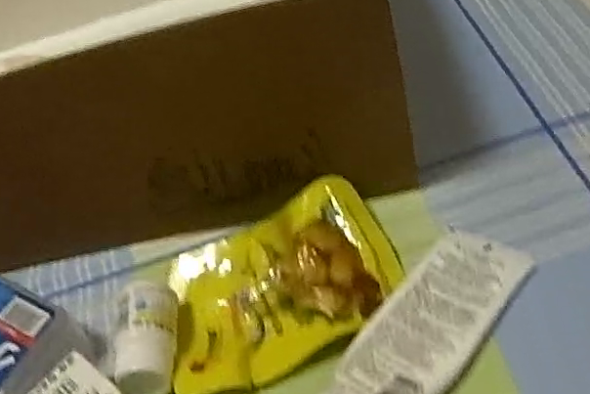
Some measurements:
Query: If a claw at its widest opening fit the white tube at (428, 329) with no room to spare, could it pick up the brown box at (150, 47)?
Result: no
Query: Starting from the centre of the picture, which direction leads away from the white tube, right or left?
Result: left
